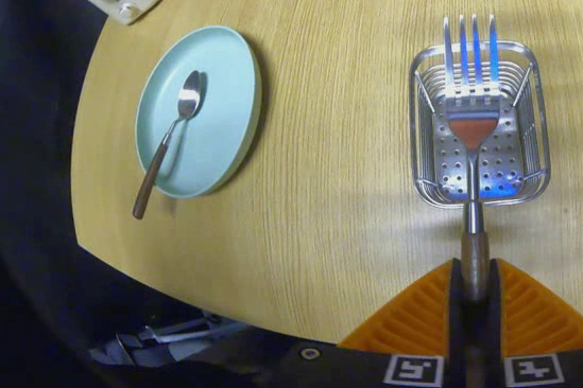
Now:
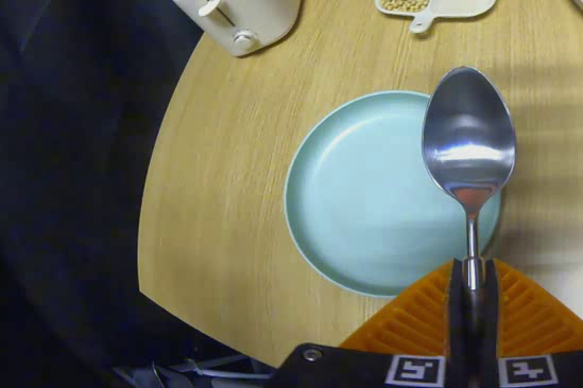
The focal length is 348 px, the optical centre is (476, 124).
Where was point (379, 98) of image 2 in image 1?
[195, 36]
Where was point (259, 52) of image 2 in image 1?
[141, 17]
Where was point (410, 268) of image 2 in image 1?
[207, 175]
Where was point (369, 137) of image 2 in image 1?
[190, 70]
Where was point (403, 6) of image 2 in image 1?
out of view
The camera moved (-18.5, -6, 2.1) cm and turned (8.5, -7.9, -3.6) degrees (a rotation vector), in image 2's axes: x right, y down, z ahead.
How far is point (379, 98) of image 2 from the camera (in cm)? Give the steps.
Same point in image 1: (195, 36)
Lens distortion: too large to triangulate
Depth by eye ≈ 33.9 cm
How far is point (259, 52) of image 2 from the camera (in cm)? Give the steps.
Same point in image 1: (141, 17)
Lens distortion: too large to triangulate
Depth by eye ≈ 44.1 cm
